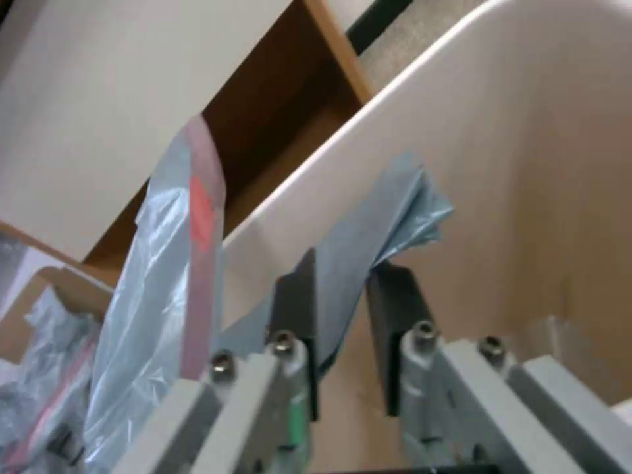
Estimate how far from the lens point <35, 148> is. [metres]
0.330 m
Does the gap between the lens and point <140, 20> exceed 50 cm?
No
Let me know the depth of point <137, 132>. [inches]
13.7 in
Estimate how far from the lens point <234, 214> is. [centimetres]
65.5 cm
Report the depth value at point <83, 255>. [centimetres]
41.8 cm
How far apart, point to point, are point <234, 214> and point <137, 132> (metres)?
0.312 m
